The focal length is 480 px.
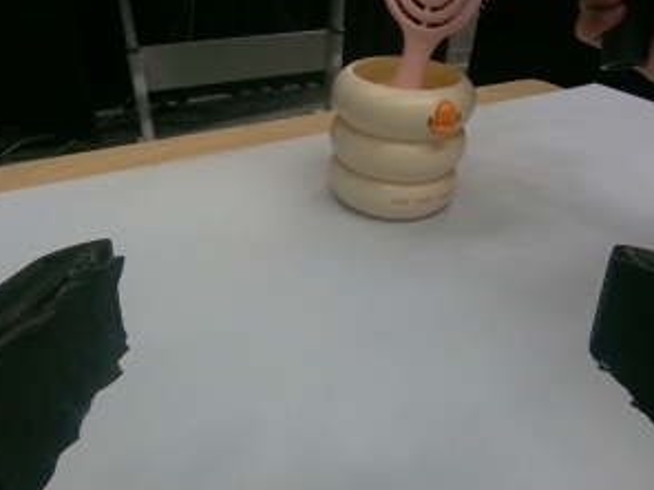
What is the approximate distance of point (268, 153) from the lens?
454mm

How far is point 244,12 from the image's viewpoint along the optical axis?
1.853 meters

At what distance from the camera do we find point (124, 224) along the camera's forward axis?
348 millimetres

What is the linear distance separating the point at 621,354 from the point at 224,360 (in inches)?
8.02

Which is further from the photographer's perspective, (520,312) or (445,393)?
(520,312)

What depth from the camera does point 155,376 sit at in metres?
0.242

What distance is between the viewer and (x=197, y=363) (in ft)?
0.820

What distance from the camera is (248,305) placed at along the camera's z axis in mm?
286

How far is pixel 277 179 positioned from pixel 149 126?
1.431m

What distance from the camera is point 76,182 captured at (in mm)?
394

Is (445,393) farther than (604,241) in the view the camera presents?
No

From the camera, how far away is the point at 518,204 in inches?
15.66

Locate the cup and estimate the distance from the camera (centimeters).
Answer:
(403, 144), 32.8 centimeters

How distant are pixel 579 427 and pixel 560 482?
3.4cm

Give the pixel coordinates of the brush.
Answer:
(429, 1)

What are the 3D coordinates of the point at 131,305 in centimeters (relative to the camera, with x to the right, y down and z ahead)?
(-11.6, 3.6, 28.1)

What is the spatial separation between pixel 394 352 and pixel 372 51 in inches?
84.07

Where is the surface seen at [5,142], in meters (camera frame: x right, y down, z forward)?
(-1.211, -0.387, 1.754)

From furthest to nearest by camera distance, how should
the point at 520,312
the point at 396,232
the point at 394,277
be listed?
the point at 396,232, the point at 394,277, the point at 520,312
